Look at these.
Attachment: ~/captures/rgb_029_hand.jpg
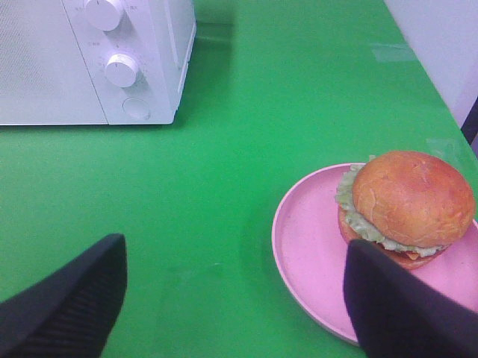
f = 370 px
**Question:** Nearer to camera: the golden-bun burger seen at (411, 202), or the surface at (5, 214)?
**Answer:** The golden-bun burger seen at (411, 202)

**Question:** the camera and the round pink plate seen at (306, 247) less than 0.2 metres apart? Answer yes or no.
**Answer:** No

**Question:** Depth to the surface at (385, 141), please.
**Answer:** 0.508 metres

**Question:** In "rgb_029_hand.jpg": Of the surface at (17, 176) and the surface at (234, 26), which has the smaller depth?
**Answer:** The surface at (17, 176)

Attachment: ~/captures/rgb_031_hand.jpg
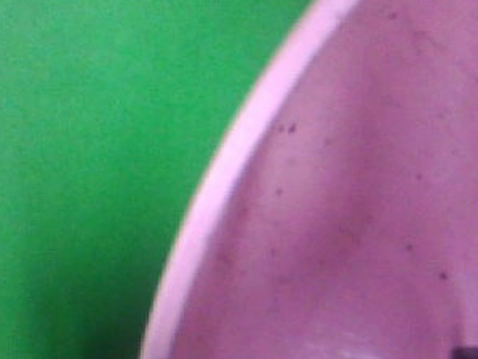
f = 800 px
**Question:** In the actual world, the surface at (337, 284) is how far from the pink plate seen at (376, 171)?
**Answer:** 0.018 metres

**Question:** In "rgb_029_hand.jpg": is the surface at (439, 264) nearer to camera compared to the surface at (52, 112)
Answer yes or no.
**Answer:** Yes

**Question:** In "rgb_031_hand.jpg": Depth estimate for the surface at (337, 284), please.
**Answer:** 0.117 metres

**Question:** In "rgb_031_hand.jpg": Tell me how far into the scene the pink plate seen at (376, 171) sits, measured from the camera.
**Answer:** 0.114 metres

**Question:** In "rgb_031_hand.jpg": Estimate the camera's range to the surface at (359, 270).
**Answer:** 0.117 metres

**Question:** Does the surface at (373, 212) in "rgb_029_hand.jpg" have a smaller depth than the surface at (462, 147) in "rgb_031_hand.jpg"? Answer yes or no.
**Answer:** No

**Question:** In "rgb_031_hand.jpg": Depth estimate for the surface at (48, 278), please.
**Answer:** 0.121 metres

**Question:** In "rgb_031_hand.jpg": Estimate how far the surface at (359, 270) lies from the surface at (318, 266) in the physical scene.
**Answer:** 0.006 metres

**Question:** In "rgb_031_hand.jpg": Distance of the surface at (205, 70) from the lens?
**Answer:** 0.116 metres

